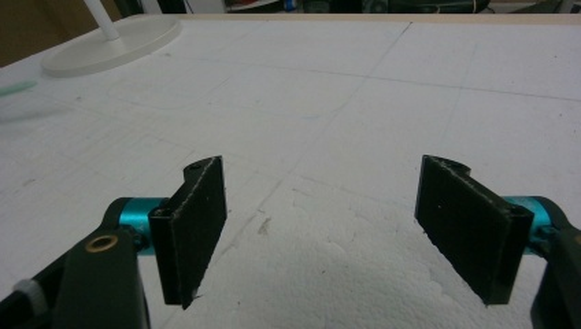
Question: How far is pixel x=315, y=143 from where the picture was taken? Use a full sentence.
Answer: The distance between the camera and pixel x=315, y=143 comes out to 19.9 centimeters.

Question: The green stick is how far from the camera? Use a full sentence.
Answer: The distance from the camera to the green stick is 40.7 centimeters.

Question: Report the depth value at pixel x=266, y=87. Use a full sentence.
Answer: Pixel x=266, y=87 appears at a camera distance of 27.2 centimeters.

